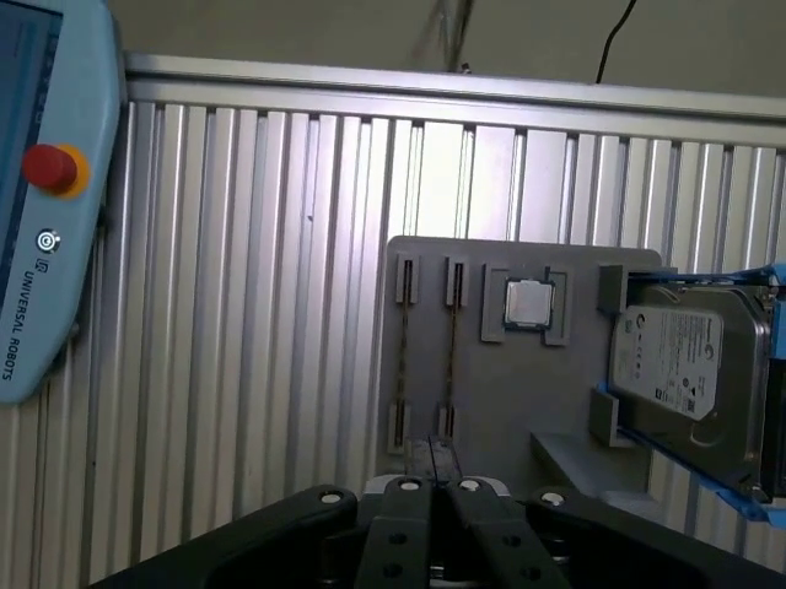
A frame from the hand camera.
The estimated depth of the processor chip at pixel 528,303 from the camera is 13.8 in.
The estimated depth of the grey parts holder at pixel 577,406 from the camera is 14.4 in.
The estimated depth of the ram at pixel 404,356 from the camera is 14.4 in.
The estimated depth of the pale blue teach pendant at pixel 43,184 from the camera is 12.3 in.
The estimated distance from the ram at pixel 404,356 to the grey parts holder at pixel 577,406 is 5.4 in.
